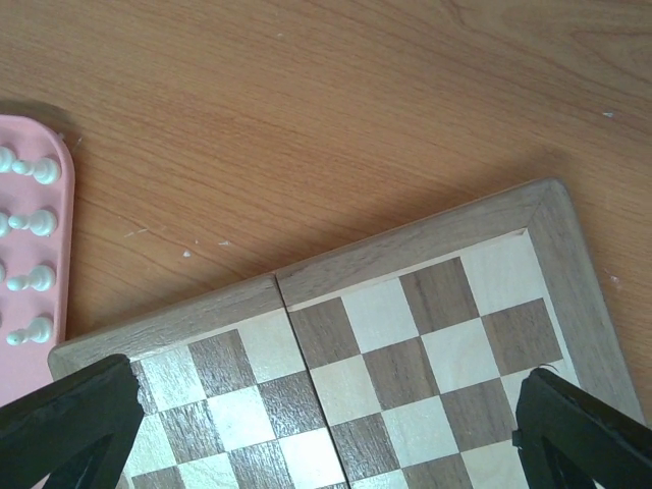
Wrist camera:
forward reach from fingertips to the pink tray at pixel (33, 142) - 17cm
axial distance tip to the board at pixel (365, 366) - 8cm
Aim at the pink tray image vertical direction - Up
the pink tray offset left or right of the jaws - Left 18cm
L/R of the board at pixel (365, 366) w.r.t. gripper - Right
